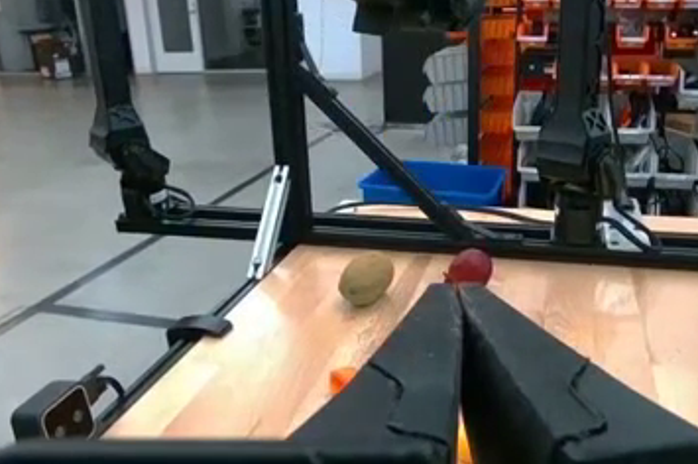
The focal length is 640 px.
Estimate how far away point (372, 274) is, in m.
0.67
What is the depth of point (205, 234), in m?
0.89
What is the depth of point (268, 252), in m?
0.77
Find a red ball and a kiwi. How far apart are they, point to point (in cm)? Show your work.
Red ball: pixel (472, 262), depth ≈ 68.6 cm
Kiwi: pixel (368, 276), depth ≈ 67.1 cm
Difference across the image ≈ 11.2 cm
Depth difference = 68.6 - 67.1 = 1.5 cm
Straight-line distance = sqrt(difference across the image^2 + depth difference^2) = sqrt(11.2^2 + 1.5^2) = 11.3 cm
